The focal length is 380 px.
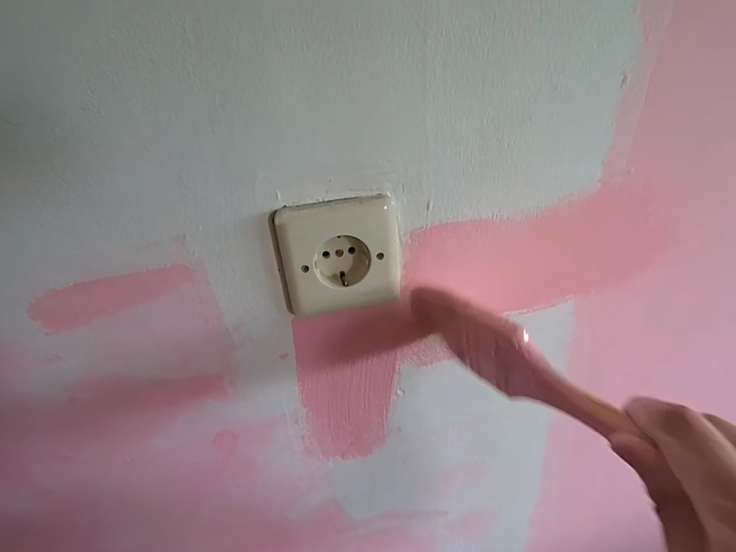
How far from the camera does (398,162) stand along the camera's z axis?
24.3cm

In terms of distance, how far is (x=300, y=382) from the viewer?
30.1 centimetres

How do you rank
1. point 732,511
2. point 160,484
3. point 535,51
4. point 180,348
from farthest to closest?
point 160,484
point 180,348
point 535,51
point 732,511

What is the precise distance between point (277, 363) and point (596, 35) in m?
0.307

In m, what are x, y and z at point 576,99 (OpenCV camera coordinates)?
(0.137, -0.116, 0.248)

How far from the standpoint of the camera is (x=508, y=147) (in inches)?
9.93

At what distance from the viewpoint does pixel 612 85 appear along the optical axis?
249 mm

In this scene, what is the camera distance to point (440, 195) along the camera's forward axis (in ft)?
0.842

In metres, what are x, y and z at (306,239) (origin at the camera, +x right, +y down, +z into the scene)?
(-0.040, -0.023, 0.240)

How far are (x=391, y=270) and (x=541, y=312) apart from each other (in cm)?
14.4

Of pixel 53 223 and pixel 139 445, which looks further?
pixel 139 445

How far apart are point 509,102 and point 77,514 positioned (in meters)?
0.471

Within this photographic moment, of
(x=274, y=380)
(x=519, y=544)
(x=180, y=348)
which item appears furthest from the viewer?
(x=519, y=544)

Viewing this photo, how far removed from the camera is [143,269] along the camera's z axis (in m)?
0.238

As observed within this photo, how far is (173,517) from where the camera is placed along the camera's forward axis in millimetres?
344

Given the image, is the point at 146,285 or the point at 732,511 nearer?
the point at 732,511

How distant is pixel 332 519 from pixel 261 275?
0.282 meters

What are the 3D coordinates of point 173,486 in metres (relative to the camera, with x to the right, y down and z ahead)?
(-0.173, 0.188, 0.331)

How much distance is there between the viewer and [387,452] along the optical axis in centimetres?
35.3

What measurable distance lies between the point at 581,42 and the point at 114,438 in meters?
0.440

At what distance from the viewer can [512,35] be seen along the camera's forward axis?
0.224m

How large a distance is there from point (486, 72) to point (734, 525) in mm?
238

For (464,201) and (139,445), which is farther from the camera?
(139,445)
